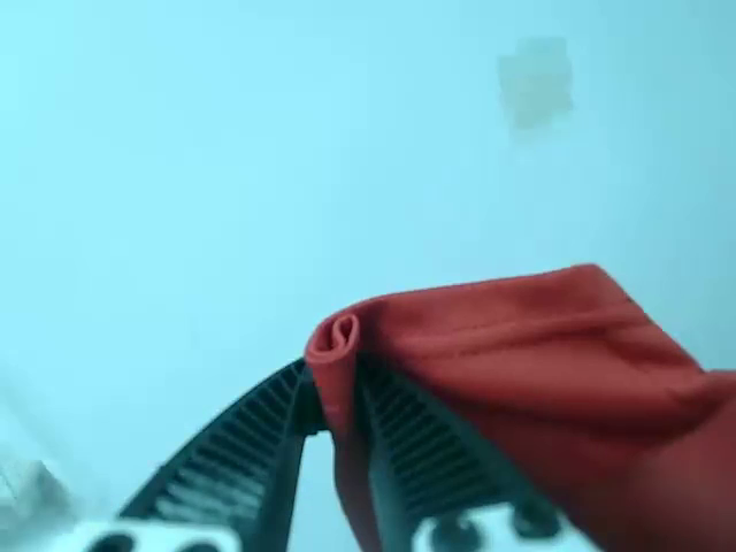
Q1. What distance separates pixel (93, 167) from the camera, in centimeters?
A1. 40.4 cm

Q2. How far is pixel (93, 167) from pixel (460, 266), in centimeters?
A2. 31.3 cm

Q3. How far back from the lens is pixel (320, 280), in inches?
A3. 17.9 in

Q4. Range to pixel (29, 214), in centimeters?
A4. 40.6 cm

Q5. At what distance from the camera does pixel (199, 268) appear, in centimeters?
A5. 44.0 cm

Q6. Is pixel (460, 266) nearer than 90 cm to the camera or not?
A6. Yes

